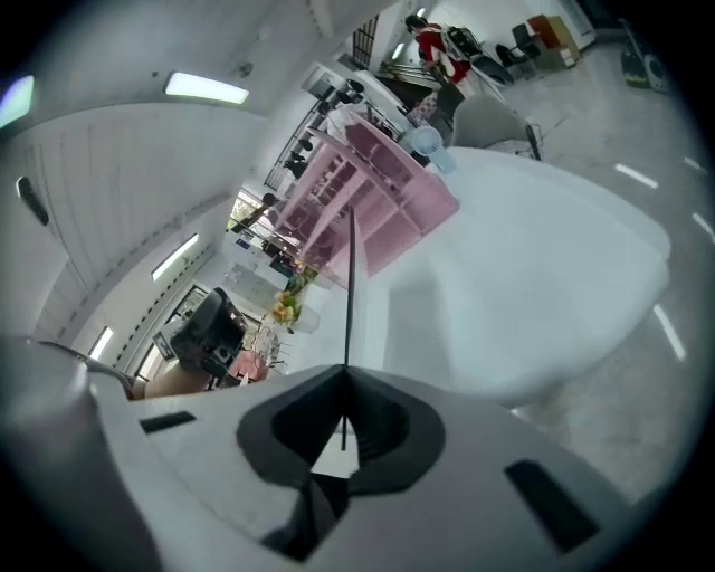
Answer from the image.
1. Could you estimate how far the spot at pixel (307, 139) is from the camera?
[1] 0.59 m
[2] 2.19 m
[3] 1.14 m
2
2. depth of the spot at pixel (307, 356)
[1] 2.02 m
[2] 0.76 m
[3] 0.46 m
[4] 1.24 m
3
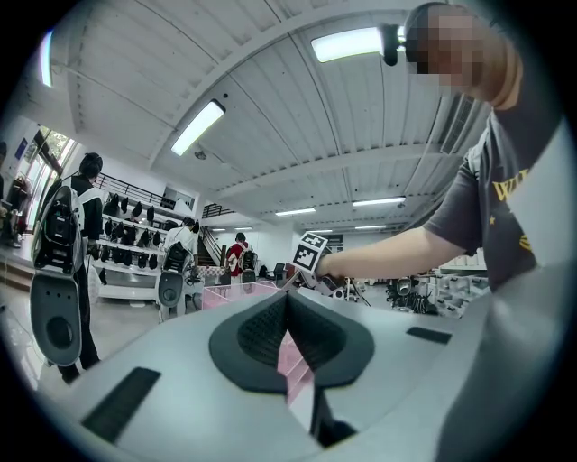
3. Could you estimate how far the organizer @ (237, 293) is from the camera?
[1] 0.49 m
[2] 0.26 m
1
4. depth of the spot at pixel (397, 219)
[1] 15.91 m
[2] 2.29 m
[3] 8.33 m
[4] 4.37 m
4
